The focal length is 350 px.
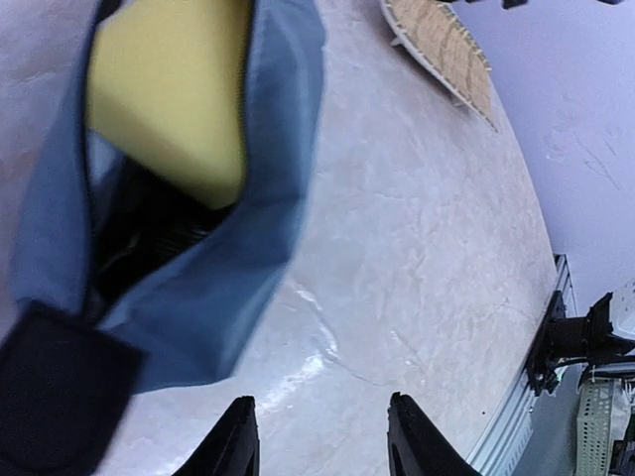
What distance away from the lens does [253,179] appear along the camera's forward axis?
99mm

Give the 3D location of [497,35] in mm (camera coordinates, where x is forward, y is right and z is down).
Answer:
(493, 317, -361)

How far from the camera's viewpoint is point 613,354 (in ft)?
1.123

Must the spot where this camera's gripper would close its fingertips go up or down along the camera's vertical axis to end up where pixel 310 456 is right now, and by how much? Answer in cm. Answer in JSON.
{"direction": "down", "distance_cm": 8.4}

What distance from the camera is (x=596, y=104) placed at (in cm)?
43.1

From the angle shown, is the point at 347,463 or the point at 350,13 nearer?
the point at 347,463

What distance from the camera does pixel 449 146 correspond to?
13.60 inches

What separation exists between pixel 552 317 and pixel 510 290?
0.159 metres

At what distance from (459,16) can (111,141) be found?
26.02 inches

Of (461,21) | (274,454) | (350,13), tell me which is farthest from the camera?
(461,21)

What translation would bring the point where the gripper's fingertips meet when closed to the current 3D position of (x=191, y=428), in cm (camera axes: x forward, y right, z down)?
(5.8, -6.6, 4.6)

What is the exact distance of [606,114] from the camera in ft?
1.394

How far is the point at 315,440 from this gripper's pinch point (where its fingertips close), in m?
0.124

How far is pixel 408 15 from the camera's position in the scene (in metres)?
0.341

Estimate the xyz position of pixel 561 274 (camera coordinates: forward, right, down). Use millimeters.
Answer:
(551, 458, 67)

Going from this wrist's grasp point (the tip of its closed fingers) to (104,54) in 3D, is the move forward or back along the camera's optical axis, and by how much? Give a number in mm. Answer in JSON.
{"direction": "back", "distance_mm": 20}

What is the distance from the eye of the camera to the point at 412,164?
0.972ft

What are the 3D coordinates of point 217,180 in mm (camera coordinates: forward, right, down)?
(99, -30, -17)

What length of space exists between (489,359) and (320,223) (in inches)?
10.00

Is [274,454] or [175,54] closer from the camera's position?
[175,54]

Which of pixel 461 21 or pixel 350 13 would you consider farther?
pixel 461 21

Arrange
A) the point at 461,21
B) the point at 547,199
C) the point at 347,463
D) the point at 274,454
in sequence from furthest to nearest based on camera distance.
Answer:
the point at 547,199, the point at 461,21, the point at 347,463, the point at 274,454

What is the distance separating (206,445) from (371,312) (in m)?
0.182

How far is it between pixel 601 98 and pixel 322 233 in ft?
1.844

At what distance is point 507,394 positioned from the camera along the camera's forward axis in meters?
0.351

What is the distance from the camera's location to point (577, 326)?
1.317ft

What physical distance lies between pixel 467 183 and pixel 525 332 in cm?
22.2
